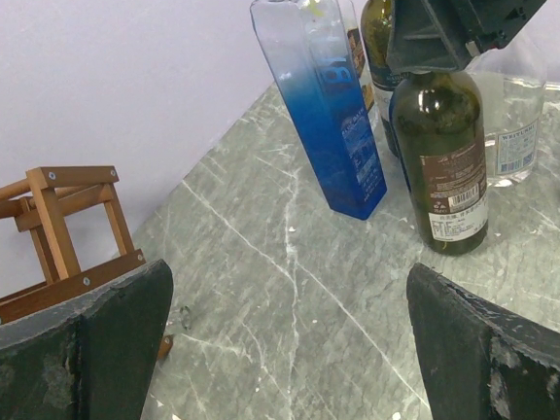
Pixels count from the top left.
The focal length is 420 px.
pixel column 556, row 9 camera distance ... 53.2 cm
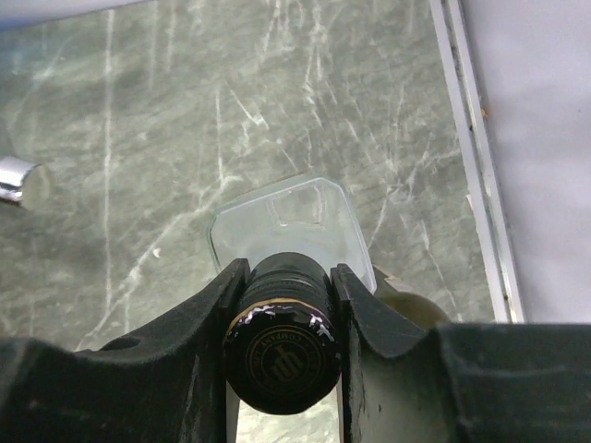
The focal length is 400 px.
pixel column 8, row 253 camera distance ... 41.9 cm
